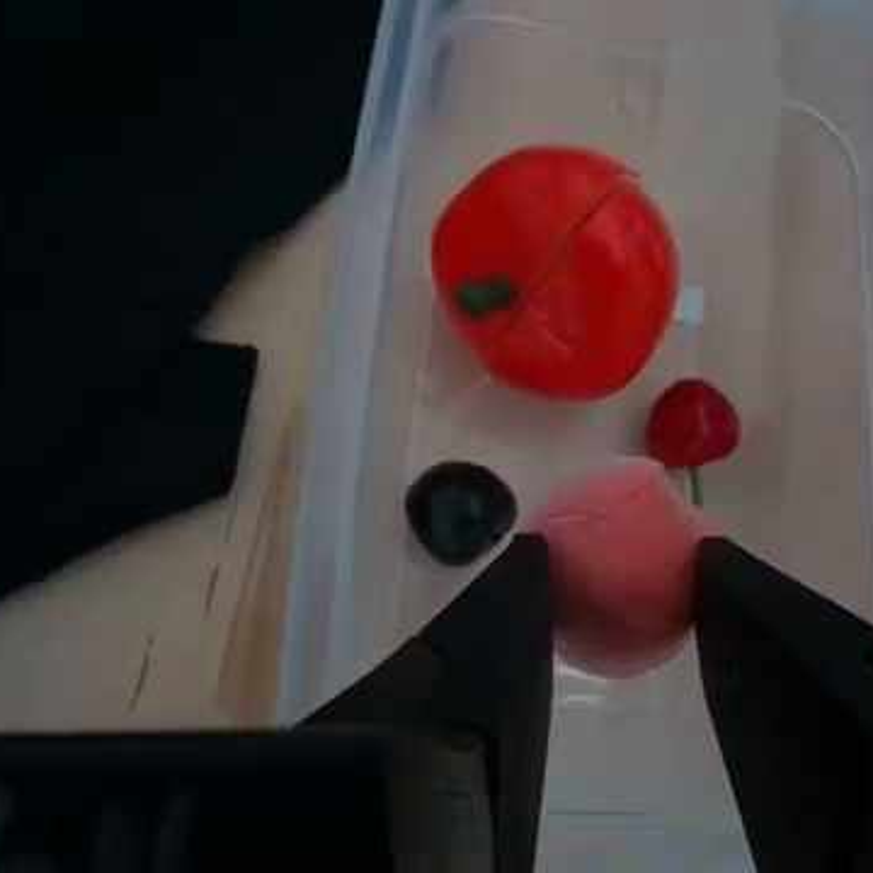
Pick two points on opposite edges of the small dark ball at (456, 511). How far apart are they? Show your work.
Actual span ≈ 2.4 cm
Edge pixels: (422, 546), (494, 474)
Span in the image = √((494 - 422)² + (546 - 474)²) = 102 px
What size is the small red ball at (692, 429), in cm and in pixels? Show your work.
Actual span ≈ 2.3 cm
Edge pixels: (692, 379), (692, 469)
Span in the image = 469 - 379 = 90 px
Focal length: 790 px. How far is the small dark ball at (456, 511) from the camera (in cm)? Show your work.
Distance from the camera = focal length × actual span / span in the image = 790 × 2.4 / 102 = 18.6 cm
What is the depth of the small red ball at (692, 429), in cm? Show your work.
Distance from the camera = focal length × actual span / span in the image = 790 × 2.3 / 90 = 20.2 cm
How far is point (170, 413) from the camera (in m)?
0.175
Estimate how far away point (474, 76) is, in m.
0.231
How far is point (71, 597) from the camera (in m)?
0.167
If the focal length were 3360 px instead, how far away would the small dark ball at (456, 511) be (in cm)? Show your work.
Distance from the camera = focal length × actual span / span in the image = 3360 × 2.4 / 102 = 79.1 cm
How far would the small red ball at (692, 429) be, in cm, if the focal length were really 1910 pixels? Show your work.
Distance from the camera = focal length × actual span / span in the image = 1910 × 2.3 / 90 = 48.8 cm
